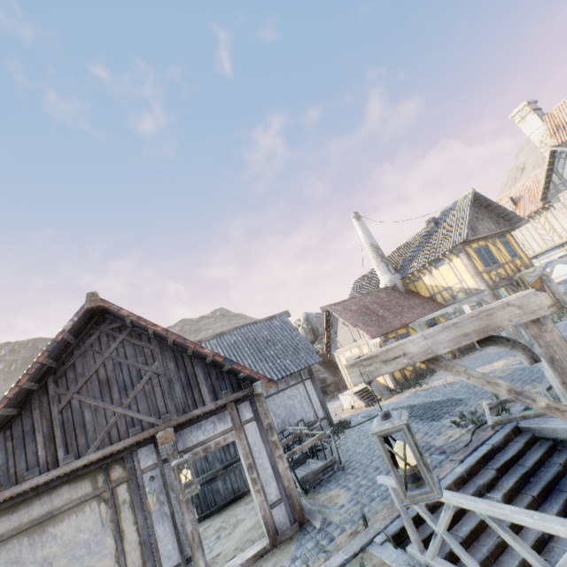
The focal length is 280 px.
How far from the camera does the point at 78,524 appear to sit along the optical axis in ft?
16.7

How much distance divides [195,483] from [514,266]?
68.3ft

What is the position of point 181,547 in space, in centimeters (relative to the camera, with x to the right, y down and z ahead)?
(-194, 501, 537)

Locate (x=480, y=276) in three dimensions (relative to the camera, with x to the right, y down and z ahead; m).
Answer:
(11.17, -0.38, 16.06)

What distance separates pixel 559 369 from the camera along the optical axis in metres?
1.96

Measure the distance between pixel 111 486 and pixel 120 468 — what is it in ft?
1.01

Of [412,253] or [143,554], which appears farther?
[412,253]

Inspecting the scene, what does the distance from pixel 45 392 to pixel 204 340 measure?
8.33m

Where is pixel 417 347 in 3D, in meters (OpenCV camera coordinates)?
(1.07, 0.51, 2.26)

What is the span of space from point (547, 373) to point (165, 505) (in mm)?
6646

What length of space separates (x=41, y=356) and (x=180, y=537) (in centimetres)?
430

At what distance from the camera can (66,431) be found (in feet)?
17.5

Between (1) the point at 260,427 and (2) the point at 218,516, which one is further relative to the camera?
(2) the point at 218,516

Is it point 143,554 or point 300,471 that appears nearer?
point 143,554

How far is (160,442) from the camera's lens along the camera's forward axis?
462 centimetres

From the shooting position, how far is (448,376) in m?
13.6

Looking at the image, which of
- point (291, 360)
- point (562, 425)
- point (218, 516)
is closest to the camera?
point (562, 425)

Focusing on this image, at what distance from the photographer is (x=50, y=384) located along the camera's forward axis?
5520mm

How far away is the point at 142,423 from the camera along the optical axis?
18.9 ft

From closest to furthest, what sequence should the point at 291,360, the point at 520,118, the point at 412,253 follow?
1. the point at 291,360
2. the point at 412,253
3. the point at 520,118

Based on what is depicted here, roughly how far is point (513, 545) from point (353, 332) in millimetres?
14066

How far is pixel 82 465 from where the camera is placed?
5.18 m

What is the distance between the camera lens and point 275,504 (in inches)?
243
